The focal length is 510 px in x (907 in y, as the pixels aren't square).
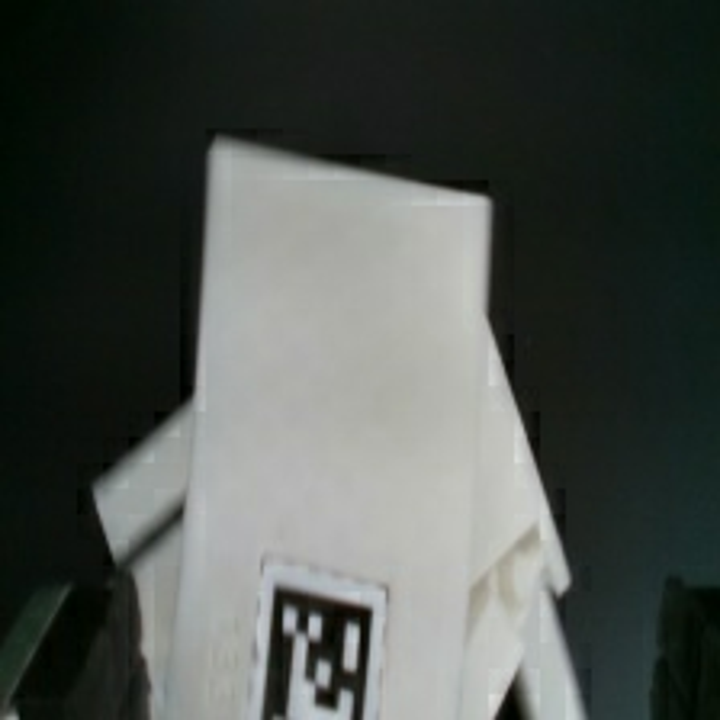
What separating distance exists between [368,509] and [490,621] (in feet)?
0.168

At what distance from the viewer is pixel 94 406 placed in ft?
0.845

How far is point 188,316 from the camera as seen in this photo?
0.852 feet

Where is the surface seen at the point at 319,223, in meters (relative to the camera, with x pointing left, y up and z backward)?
(0.009, 0.015, -0.101)

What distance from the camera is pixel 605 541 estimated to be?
0.263 m

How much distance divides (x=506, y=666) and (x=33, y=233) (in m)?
0.252

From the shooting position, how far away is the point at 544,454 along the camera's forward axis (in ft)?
0.865

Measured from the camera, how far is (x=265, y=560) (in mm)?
99

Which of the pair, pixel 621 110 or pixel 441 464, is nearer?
pixel 441 464

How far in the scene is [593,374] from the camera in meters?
0.265

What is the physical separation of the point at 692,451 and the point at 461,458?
0.224 meters

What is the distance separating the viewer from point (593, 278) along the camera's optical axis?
266mm

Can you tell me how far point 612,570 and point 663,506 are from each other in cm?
3.3

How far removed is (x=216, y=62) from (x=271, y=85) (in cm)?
2.9

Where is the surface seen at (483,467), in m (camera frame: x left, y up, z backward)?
(-0.031, -0.017, -0.133)

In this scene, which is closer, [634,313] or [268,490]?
[268,490]

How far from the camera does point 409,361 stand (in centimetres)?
10.1

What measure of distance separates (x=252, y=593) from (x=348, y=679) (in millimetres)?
21

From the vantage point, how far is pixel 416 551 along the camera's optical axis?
10.1cm

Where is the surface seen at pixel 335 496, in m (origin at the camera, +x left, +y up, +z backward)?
(0.006, -0.016, -0.100)

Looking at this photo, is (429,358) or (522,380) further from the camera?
(522,380)
